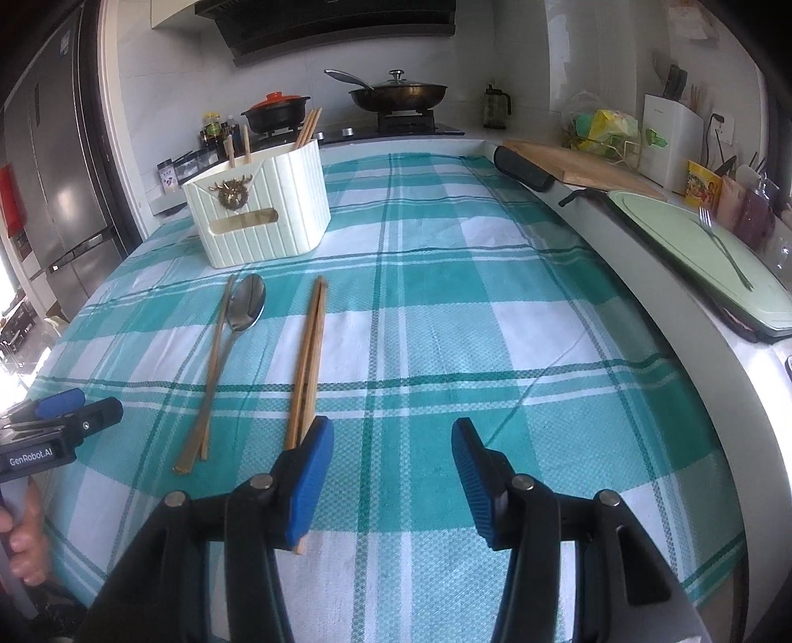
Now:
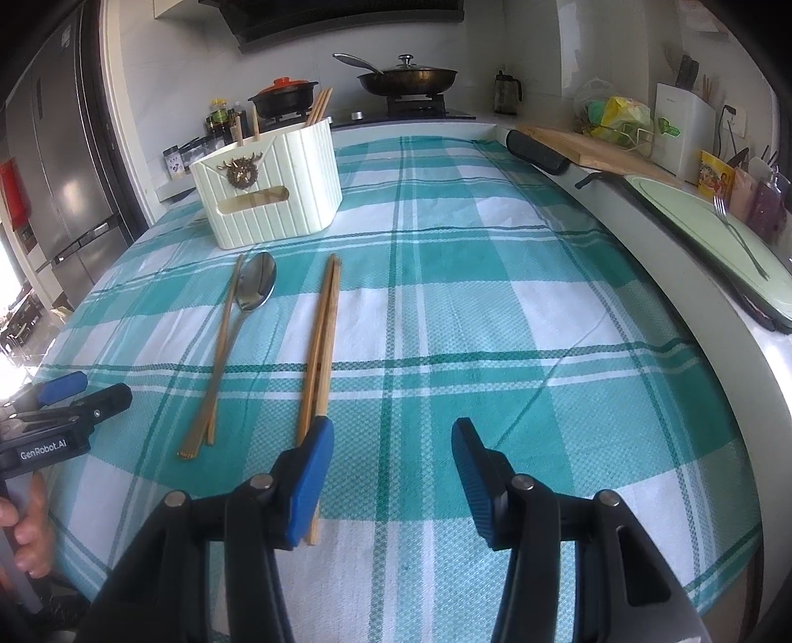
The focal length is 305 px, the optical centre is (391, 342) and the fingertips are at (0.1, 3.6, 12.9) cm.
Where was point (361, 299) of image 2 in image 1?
[346, 321]
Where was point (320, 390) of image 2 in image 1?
[306, 409]
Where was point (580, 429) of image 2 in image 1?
[553, 446]
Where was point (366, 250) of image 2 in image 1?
[351, 272]
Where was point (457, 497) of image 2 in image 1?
[432, 511]
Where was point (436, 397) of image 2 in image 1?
[415, 417]
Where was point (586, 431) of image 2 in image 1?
[559, 448]
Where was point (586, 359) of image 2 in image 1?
[562, 378]
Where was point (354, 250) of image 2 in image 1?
[341, 272]
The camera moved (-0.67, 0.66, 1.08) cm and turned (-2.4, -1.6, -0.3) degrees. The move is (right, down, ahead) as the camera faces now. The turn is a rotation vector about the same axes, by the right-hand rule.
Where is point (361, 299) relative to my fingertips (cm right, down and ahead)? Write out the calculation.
Same point in image 1: (346, 321)
Lens distortion: small
Corrected for the turn = (346, 321) rotated by (2.4, 1.6, 0.3) degrees = (355, 308)
Parallax in y = 308 - 299 = 9 px, too small to triangulate
Estimated depth ≈ 23.6 cm
Right of the camera = (x - centre x) · depth / focal length = (361 - 391) · 23.6 / 305 = -2.3 cm
Down from the camera = (y - centre y) · depth / focal length = (299 - 342) · 23.6 / 305 = -3.3 cm
From the fingertips = (right, down, depth) - fingertips = (-2.3, -3.3, 23.6) - (0.1, 3.6, 12.9) = (-2.4, -6.9, 10.7) cm
Between the fingers? no
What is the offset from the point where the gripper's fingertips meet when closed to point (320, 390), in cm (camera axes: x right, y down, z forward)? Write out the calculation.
Same point in image 1: (306, 409)
Lens distortion: small
Corrected for the turn = (306, 409) rotated by (2.4, 1.6, 0.3) degrees = (315, 395)
Parallax in x = 315 - 320 = -5 px, too small to triangulate
Estimated depth ≈ 17.8 cm
Right of the camera = (x - centre x) · depth / focal length = (320 - 391) · 17.8 / 305 = -4.1 cm
Down from the camera = (y - centre y) · depth / focal length = (390 - 342) · 17.8 / 305 = 2.8 cm
From the fingertips = (right, down, depth) - fingertips = (-4.1, 2.8, 17.8) - (0.1, 3.6, 12.9) = (-4.2, -0.8, 4.9) cm
Between the fingers? no
